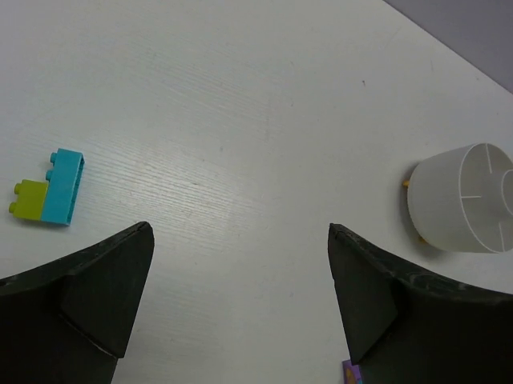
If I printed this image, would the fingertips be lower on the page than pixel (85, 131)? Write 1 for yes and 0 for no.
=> 1.
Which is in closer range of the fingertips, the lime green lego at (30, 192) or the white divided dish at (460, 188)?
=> The lime green lego sits closer.
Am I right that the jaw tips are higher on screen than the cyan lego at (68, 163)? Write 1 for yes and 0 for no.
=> 0.
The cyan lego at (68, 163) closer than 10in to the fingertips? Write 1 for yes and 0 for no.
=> 1
